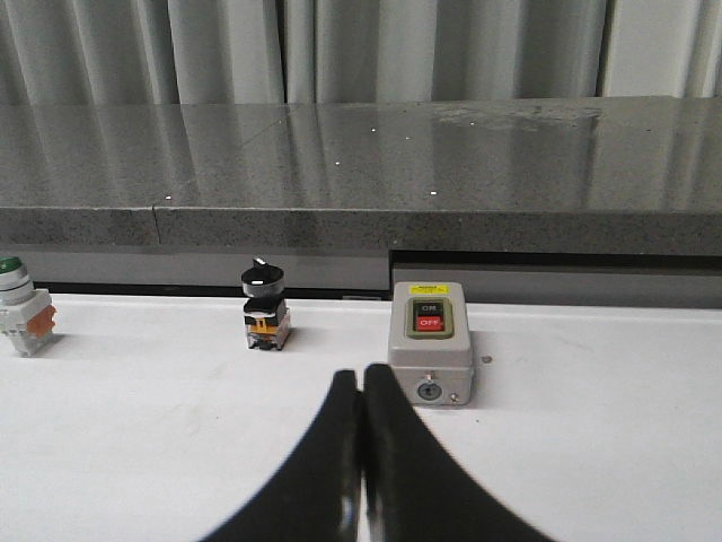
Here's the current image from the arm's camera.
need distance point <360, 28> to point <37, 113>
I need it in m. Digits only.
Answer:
0.621
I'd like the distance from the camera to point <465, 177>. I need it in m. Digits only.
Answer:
0.585
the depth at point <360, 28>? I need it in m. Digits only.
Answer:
1.040
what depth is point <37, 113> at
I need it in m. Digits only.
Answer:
1.044
